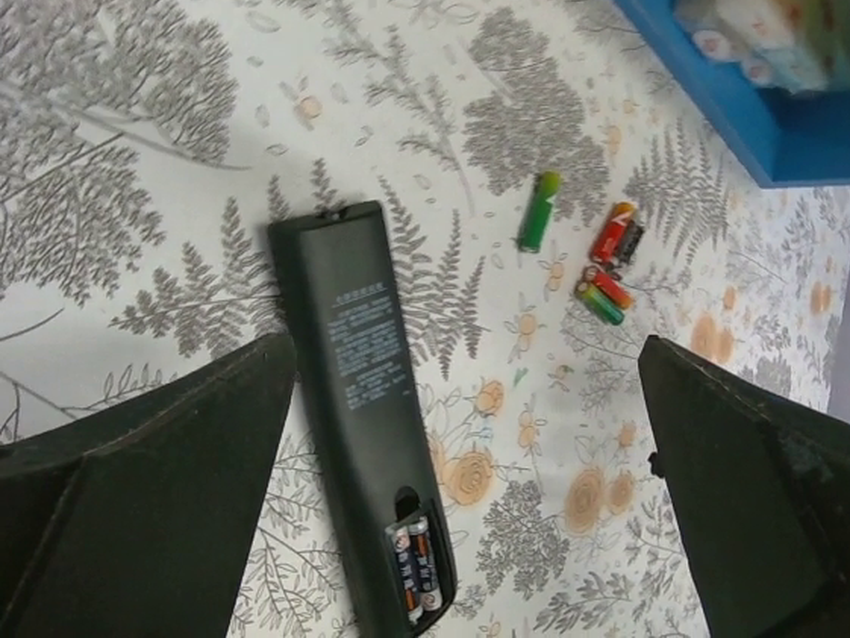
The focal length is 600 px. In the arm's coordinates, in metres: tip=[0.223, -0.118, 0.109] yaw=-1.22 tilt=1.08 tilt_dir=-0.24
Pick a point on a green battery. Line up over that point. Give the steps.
Green battery: at (547, 187)
Where the gripper would land: (294, 320)
Offset right in the image: about 0.142 m
Offset up in the image: about 0.057 m
Image right, in the arm's axes = (cos(yaw), sin(yaw)) = (cos(-1.22), sin(-1.22)) = (0.344, -0.939)
Image up, in the arm's axes = (-sin(yaw), cos(yaw)) = (0.939, 0.344)
Move = offset right * image right + offset up * image up = 0.142 * (0.344, -0.939) + 0.057 * (0.939, 0.344) = (0.102, -0.114) m
Target = tip + move = (0.223, -0.118) + (0.102, -0.114) = (0.325, -0.232) m
Distance to move = sqrt(0.102^2 + (-0.114)^2) = 0.153 m
Lined up before moving (within 0.02 m)? 0.153 >= 0.02, so no
